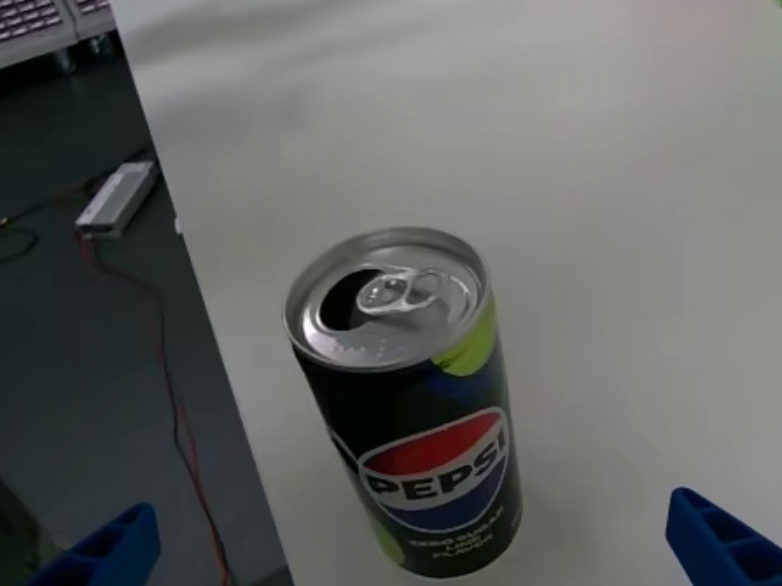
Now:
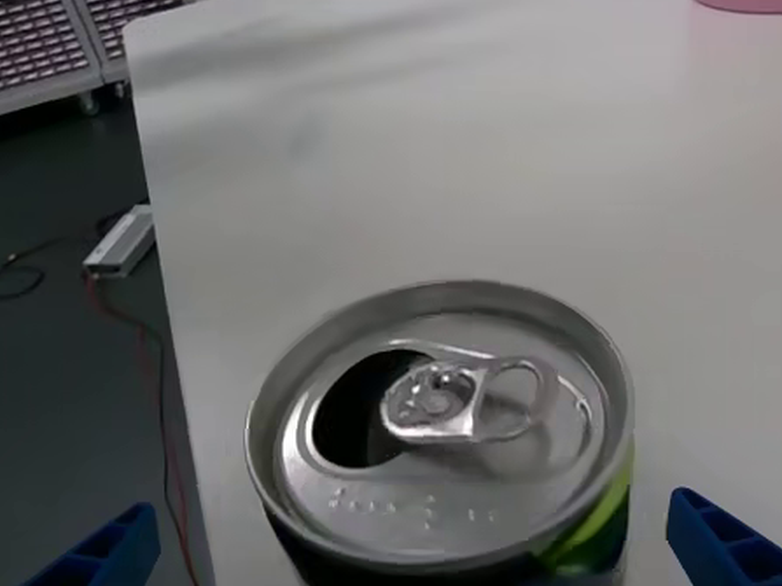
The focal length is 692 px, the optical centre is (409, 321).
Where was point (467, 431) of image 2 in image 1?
[402, 307]
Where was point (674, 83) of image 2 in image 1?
[608, 45]
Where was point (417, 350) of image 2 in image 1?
[376, 269]
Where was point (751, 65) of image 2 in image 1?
[675, 26]
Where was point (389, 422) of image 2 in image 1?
[361, 306]
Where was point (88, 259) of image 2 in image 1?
[79, 220]
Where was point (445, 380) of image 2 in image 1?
[391, 284]
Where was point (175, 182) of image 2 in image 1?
[182, 151]
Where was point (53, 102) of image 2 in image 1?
[28, 62]
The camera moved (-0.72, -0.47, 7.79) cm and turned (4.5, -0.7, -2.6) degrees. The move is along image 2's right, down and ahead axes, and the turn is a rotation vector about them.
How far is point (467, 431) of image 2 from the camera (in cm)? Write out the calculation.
In image 1: (402, 307)
Lens distortion: small
With the camera's turn undone = (402, 307) rotated by (-4.5, 0.7, 2.6) degrees = (410, 361)
Disparity in y = 361 - 431 = -70 px
Pixels from centre = 361 - 321 = 40 px
Depth = (focal length × move down - pixels from centre × move ahead) / disparity = (692 × (-0.47) - 40 × 7.79) / (-70) = (-325.24 - 311.6) / (-70) = -636.84 / (-70) = 9.1 cm
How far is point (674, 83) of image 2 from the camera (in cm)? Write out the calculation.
In image 1: (608, 45)
Lens distortion: small
With the camera's turn undone = (608, 45) rotated by (-4.5, 0.7, 2.6) degrees = (623, 114)
Disparity in x = 623 - 674 = -51 px
Pixels from centre = 623 - 409 = 214 px
Depth = (focal length × move right - pixels from centre × move ahead) / disparity = (692 × (-0.72) - 214 × 7.79) / (-51) = (-498.24 - 1667.06) / (-51) = -2165.3 / (-51) = 42.5 cm
